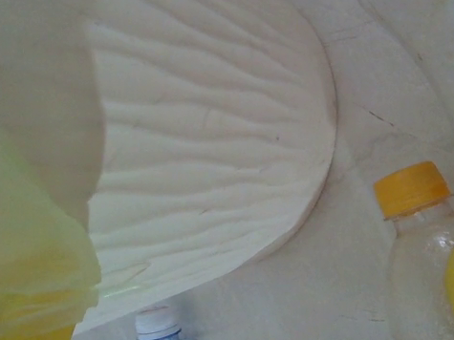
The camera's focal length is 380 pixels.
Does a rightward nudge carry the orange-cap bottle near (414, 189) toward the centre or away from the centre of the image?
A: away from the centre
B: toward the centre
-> A
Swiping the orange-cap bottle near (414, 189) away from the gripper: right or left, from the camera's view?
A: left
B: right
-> B
